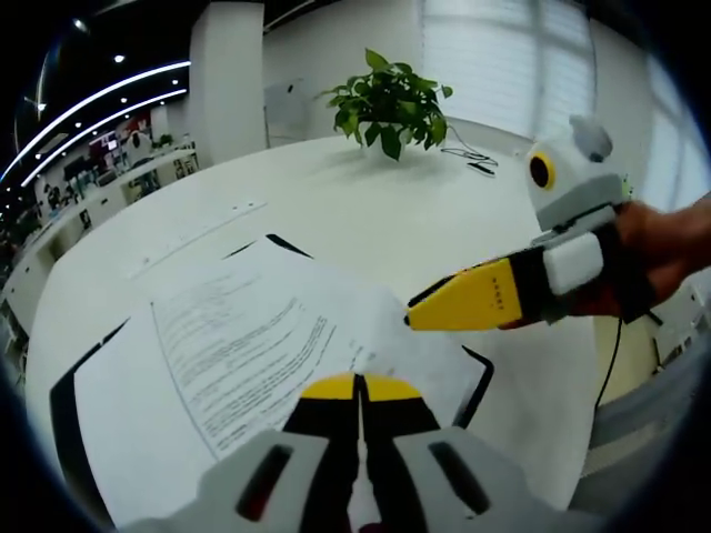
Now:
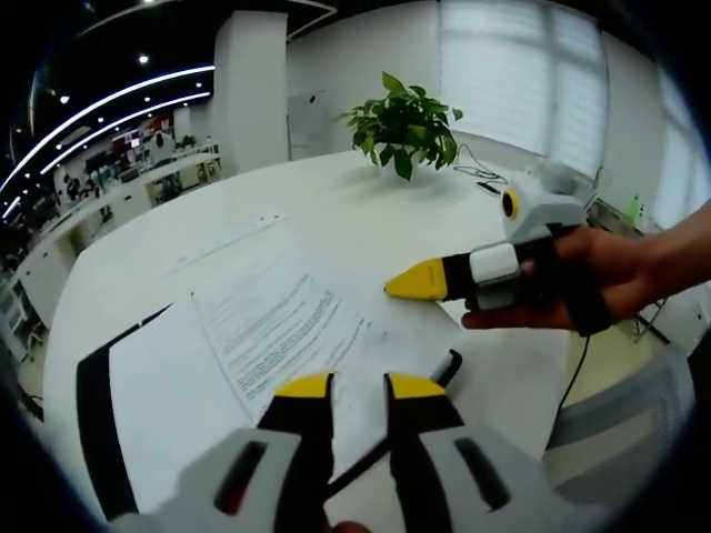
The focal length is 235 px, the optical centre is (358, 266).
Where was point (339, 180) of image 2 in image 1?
[320, 163]
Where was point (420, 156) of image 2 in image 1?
[407, 135]
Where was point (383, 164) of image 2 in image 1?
[369, 144]
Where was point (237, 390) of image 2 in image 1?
[204, 434]
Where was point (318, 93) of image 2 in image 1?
[296, 82]
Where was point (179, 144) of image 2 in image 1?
[156, 144]
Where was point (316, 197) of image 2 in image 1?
[295, 181]
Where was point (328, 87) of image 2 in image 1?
[306, 75]
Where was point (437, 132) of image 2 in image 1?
[426, 109]
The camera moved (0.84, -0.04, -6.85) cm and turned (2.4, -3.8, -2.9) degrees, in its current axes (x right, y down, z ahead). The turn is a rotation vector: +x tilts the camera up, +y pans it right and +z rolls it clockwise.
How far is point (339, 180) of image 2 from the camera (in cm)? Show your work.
In image 1: (320, 163)
Lens distortion: too large to triangulate
Depth ~ 74.4 cm
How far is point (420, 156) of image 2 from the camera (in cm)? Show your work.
In image 1: (407, 135)
Lens distortion: too large to triangulate
Depth ~ 72.4 cm
